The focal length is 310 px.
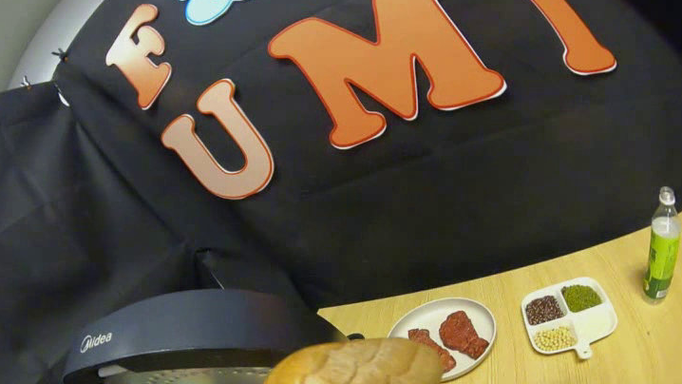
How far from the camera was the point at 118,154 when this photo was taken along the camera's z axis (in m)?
0.643

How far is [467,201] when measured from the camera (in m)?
0.582

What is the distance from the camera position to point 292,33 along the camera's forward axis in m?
0.517

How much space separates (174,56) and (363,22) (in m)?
0.417

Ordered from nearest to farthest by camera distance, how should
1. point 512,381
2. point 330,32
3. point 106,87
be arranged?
point 512,381 → point 330,32 → point 106,87

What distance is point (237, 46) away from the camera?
0.541 meters

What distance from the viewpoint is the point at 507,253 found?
1.938 ft

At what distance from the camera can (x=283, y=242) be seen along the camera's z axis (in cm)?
75.6

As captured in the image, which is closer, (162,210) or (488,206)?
(488,206)

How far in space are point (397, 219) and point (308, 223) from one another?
0.692 feet

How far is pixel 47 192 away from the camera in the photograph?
0.610 metres

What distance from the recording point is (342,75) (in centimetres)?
53.9

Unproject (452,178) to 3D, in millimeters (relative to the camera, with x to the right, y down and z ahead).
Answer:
(221, -38, 574)

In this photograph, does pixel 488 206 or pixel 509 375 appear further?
pixel 488 206

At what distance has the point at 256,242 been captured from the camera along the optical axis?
793 mm

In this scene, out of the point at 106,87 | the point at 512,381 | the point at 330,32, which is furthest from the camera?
the point at 106,87

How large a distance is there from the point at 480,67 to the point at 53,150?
111.6cm

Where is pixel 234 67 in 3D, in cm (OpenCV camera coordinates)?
(-20.7, -31.0, 56.6)

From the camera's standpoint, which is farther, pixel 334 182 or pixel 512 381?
pixel 334 182

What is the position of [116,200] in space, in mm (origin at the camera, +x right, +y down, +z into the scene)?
(-629, -3, 692)

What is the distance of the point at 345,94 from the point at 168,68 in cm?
41.0

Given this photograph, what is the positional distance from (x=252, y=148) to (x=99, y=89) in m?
0.521

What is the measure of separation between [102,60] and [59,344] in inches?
38.58
